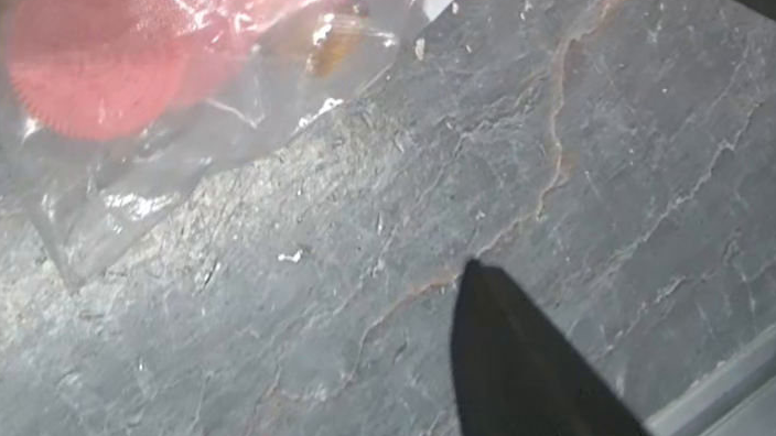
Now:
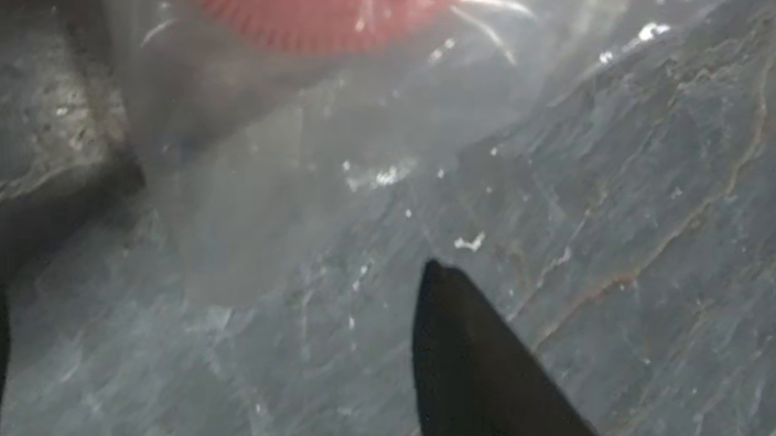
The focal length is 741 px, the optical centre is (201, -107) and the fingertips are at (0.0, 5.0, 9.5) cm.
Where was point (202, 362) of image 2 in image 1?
[96, 334]
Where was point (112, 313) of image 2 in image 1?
[34, 299]
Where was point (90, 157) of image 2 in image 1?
[12, 209]
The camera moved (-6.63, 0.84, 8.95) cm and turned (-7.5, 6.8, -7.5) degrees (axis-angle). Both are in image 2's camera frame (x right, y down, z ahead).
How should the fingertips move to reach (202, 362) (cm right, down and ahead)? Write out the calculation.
Same point in image 1: (96, 334)
Lens distortion: small
Corrected for the turn = (96, 334) rotated by (7.5, -6.8, 7.5) degrees = (-35, 200)
Parallax in x = -35 − 202 = -237 px
Pixels from centre = -35 − 201 = -236 px
Depth = (focal length × move right − pixels from centre × move ahead) / parallax = (741 × (-6.63) − (-236) × 8.95) / (-237) = (-4912.83 − (-2112.2)) / (-237) = -2800.63 / (-237) = 11.8 cm
Right of the camera ≈ 0.0 cm
Down from the camera ≈ 7.0 cm
Offset = (right, down, depth) − fingertips = (0.0, 7.0, 11.8) − (0.0, 5.0, 9.5) = (0.0, 2.0, 2.3) cm
Between the fingers? no
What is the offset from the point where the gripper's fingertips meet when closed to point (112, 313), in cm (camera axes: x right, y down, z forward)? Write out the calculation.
Same point in image 1: (34, 299)
Lens distortion: small
Corrected for the turn = (34, 299) rotated by (7.5, -6.8, 7.5) degrees = (-93, 164)
Parallax in x = -93 − 112 = -205 px
Pixels from centre = -93 − 201 = -294 px
Depth = (focal length × move right − pixels from centre × move ahead) / parallax = (741 × (-6.63) − (-294) × 8.95) / (-205) = (-4912.83 − (-2631.3)) / (-205) = -2281.53 / (-205) = 11.1 cm
Right of the camera ≈ -1.3 cm
Down from the camera ≈ 5.9 cm
Offset = (right, down, depth) − fingertips = (-1.3, 5.9, 11.1) − (0.0, 5.0, 9.5) = (-1.3, 0.9, 1.6) cm
Between the fingers? maybe
